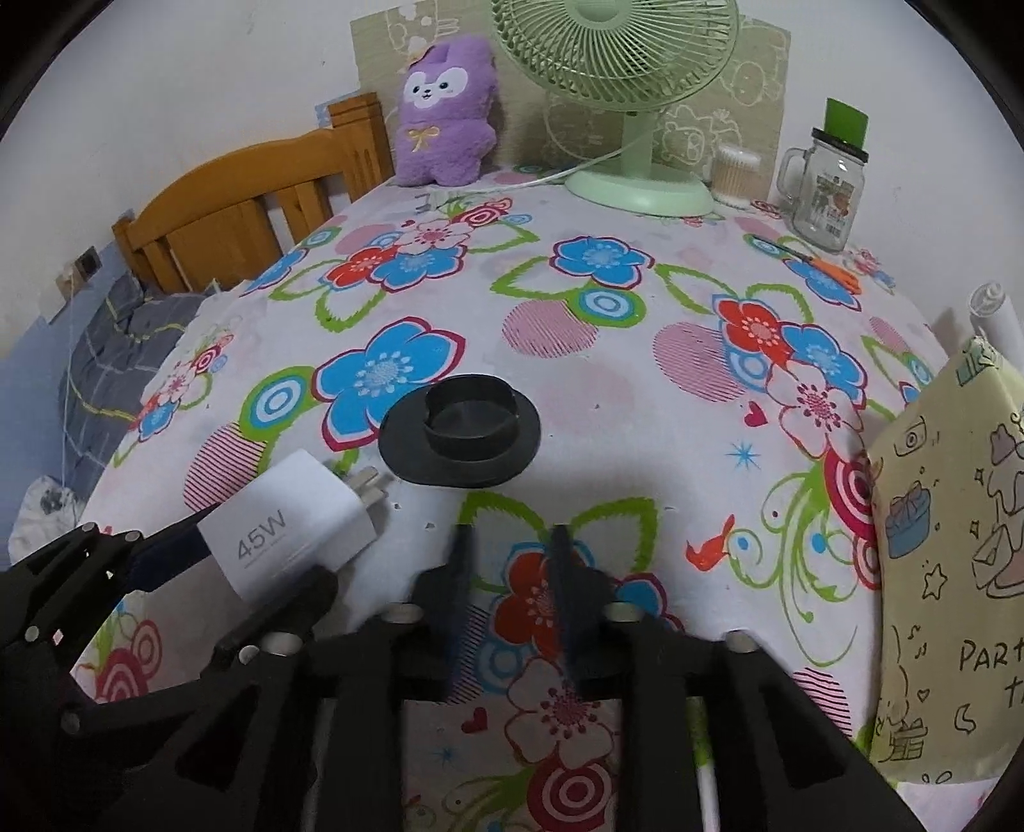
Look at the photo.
Which has the lower depth value, the purple plush toy at pixel (442, 139) or the black lid at pixel (460, 431)?
1: the black lid
2: the purple plush toy
1
Let me know the length of the black lid at pixel (460, 431).
1: 13.6 cm
2: 7.4 cm
2
